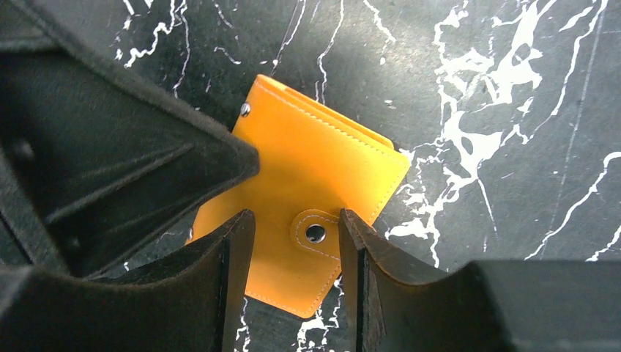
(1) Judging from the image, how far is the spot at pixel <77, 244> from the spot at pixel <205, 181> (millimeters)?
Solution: Best guess: 44 millimeters.
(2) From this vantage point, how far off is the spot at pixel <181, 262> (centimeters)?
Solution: Roughly 8.3 centimeters from the viewpoint.
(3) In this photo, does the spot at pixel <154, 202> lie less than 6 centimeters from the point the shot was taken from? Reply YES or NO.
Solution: NO
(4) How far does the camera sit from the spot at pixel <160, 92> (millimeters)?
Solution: Its depth is about 98 millimeters.
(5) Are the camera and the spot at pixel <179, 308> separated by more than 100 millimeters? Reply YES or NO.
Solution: NO
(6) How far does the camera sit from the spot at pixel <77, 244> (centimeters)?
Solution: It's about 9.4 centimeters away.
